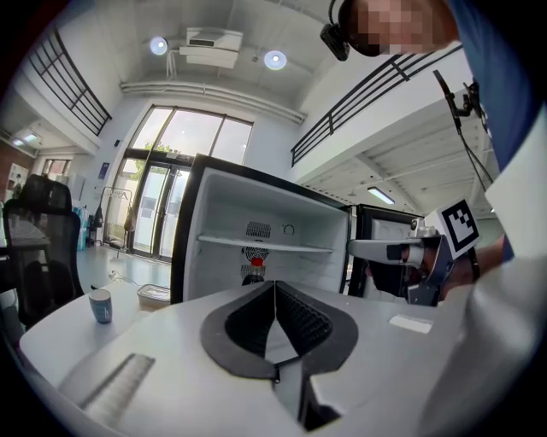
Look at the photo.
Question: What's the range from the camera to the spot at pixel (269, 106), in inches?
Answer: approximately 121.9 in

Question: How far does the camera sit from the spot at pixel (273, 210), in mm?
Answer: approximately 400 mm

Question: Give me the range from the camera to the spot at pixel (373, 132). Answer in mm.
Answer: approximately 1111 mm

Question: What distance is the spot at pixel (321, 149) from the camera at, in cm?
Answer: approximately 208.4 cm

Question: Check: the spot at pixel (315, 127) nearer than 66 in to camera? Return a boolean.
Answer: false

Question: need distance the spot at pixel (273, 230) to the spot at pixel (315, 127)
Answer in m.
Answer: approximately 3.067 m

